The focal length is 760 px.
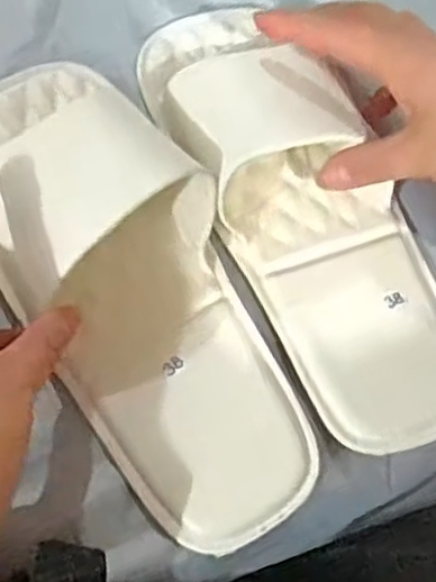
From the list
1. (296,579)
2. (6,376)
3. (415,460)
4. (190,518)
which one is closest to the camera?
(6,376)

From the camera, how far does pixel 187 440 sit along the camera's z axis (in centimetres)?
36.1

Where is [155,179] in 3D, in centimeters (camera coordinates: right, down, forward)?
(-3.0, -5.4, 36.1)

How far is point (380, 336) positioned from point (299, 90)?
0.436 feet

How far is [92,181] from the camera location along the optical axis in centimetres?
36.3

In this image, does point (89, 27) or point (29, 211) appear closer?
point (29, 211)

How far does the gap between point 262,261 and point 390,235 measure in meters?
0.073

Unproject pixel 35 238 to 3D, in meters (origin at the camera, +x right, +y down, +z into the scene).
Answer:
(-0.086, -0.025, 0.354)

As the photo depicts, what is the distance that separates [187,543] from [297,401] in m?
0.084

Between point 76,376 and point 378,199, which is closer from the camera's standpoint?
point 76,376

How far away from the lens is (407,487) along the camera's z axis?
38.4 cm

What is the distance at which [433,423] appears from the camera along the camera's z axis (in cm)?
36.8

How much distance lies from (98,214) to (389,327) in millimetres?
157

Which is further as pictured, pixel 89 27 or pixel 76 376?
pixel 89 27

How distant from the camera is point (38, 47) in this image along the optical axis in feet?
1.471

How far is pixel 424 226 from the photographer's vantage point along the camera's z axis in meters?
0.423

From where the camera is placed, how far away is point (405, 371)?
14.90 inches

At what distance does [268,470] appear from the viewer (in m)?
0.355

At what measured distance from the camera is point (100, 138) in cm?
37.4

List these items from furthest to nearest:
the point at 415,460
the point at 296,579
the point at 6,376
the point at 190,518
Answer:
1. the point at 296,579
2. the point at 415,460
3. the point at 190,518
4. the point at 6,376

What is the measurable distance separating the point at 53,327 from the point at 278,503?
0.132 metres

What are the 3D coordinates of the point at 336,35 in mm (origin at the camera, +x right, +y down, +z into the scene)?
(59, -127, 378)

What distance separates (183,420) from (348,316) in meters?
0.100
